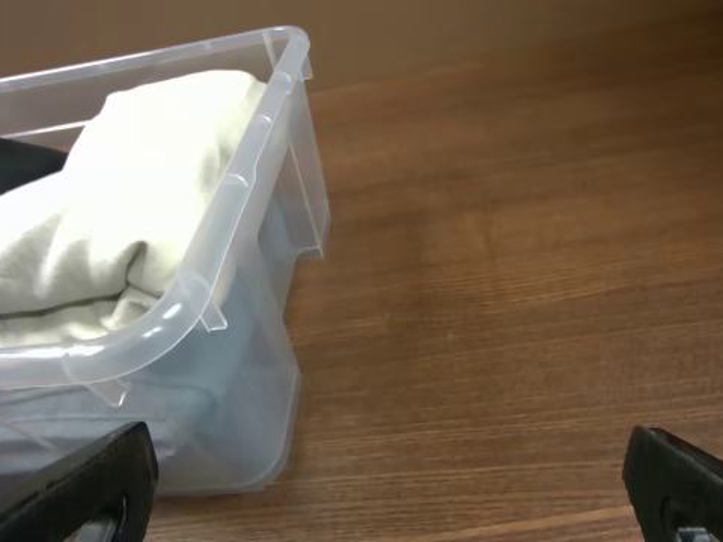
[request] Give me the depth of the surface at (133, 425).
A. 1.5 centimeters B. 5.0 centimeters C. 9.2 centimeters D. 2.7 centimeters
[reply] C
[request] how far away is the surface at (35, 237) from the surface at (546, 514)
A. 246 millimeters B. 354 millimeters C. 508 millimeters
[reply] A
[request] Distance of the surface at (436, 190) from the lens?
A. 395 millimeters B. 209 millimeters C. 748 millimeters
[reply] A
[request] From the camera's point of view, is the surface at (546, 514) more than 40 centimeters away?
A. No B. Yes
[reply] A
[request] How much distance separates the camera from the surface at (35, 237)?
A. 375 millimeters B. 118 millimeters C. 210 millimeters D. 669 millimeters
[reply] C
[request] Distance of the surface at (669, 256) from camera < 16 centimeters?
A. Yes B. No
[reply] B
